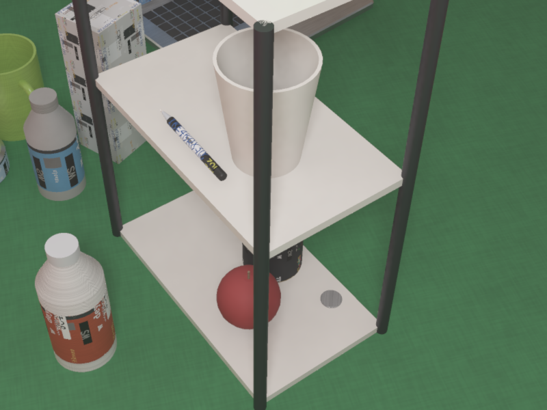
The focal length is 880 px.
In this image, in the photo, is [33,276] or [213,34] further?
[33,276]

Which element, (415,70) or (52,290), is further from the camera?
(415,70)

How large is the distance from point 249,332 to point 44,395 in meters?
0.213

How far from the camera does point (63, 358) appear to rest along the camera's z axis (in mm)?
880

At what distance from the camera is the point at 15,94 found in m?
1.076

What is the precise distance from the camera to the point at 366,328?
923 millimetres

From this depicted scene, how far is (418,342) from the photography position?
0.922 m

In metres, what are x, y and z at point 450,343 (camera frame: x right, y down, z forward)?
(0.185, 0.144, 0.922)

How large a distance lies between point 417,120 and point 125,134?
1.555ft

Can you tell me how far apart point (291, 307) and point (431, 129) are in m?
0.352

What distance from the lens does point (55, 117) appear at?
98.2 cm

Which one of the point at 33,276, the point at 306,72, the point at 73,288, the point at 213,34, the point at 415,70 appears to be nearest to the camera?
the point at 306,72

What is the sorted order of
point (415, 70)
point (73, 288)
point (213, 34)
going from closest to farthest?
point (73, 288), point (213, 34), point (415, 70)

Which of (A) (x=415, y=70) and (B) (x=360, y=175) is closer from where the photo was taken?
(B) (x=360, y=175)

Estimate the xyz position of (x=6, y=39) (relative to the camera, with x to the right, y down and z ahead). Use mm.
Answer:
(-335, -207, 1110)

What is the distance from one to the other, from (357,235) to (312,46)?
0.350 metres

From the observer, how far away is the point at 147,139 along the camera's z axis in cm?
80.3

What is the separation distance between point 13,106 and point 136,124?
1.117ft

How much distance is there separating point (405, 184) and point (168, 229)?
34.4 centimetres

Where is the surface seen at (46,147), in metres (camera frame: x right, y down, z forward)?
(-0.254, -0.065, 0.991)

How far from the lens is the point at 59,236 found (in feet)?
2.644

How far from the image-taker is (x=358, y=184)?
75.9 centimetres

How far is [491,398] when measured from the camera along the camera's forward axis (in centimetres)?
87.7
